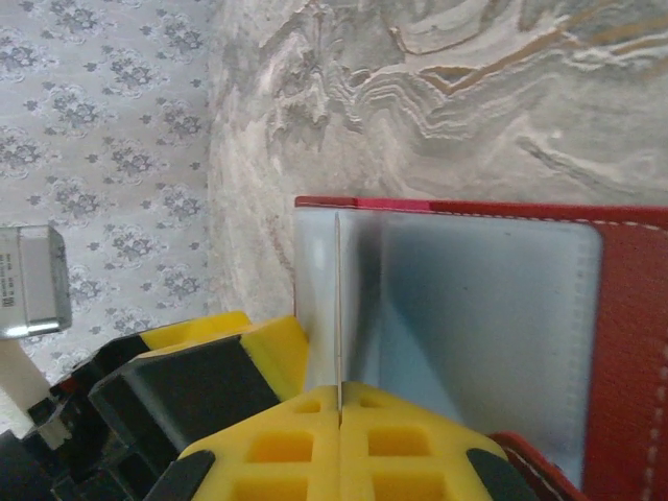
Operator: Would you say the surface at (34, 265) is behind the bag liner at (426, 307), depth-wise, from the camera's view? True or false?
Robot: The camera can't see the bag liner from here.
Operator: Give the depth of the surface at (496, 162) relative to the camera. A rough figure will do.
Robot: 9 centimetres
